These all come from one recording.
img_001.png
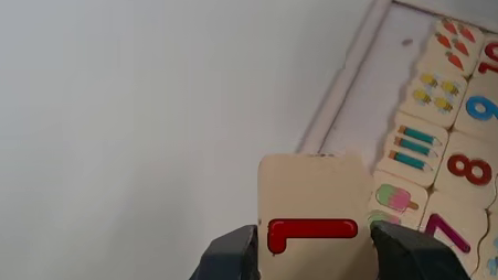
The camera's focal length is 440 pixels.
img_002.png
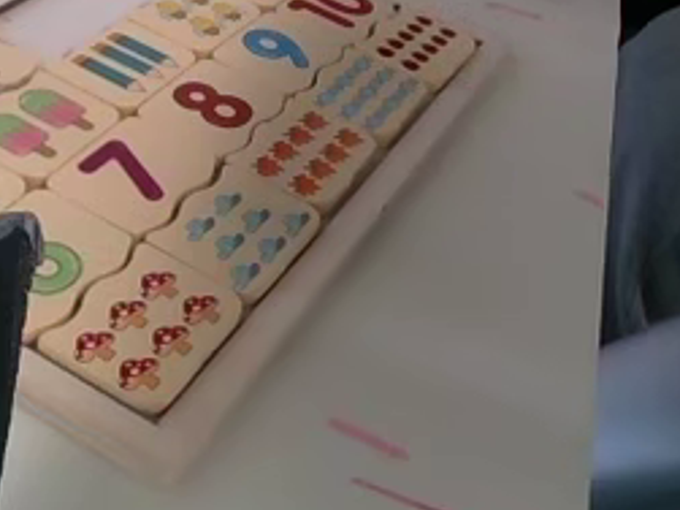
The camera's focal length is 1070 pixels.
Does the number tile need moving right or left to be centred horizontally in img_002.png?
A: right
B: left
A

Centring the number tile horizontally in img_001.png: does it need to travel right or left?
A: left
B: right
A

